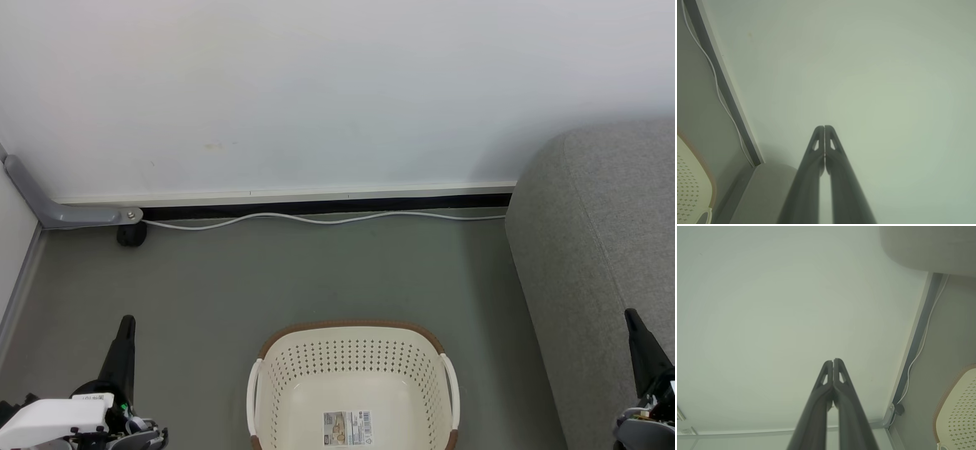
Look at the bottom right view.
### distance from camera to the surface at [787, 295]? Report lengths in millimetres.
624 millimetres

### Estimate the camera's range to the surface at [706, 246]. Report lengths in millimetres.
536 millimetres

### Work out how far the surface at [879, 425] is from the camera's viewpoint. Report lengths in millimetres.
974 millimetres

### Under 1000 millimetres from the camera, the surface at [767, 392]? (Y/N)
Y

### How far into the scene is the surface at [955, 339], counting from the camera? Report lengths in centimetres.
54.5 centimetres

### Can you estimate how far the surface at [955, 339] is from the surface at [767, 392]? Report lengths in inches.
34.6 inches

